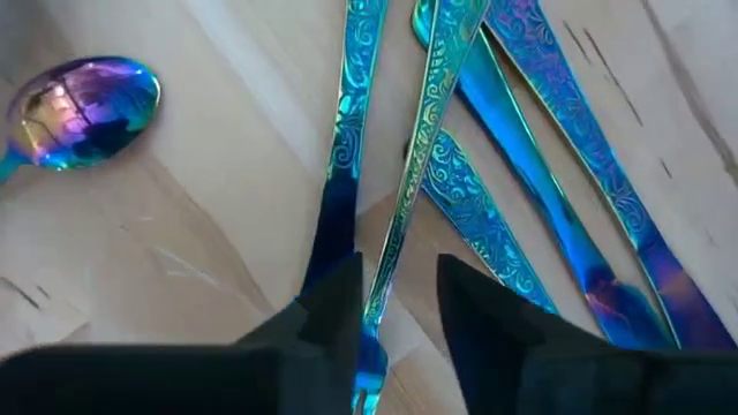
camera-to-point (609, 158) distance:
12 cm.
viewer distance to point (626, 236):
13 cm.
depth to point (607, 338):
13 cm.
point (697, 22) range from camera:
12 cm.
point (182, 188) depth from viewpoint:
12 cm.
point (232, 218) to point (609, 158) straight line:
13 cm.
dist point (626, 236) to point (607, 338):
4 cm.
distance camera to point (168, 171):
12 cm.
